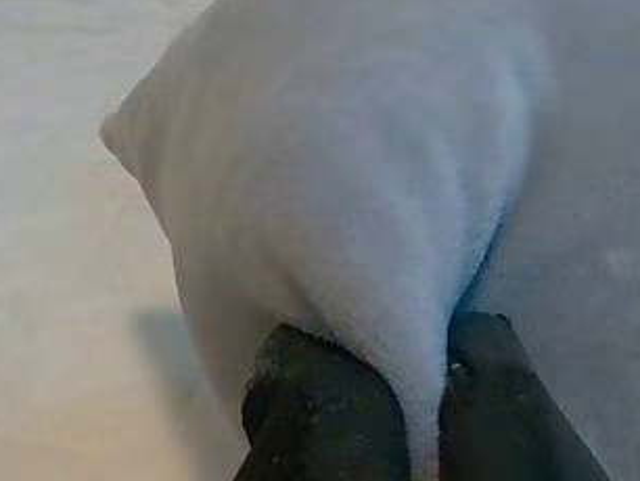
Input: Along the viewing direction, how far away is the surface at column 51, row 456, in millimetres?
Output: 359 mm.
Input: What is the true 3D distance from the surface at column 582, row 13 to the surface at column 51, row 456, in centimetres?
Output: 30.3 cm.
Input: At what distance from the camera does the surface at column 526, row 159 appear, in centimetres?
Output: 11.1 cm.
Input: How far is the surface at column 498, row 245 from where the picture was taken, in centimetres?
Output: 10.4 cm.
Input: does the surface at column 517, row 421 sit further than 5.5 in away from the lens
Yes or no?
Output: No.
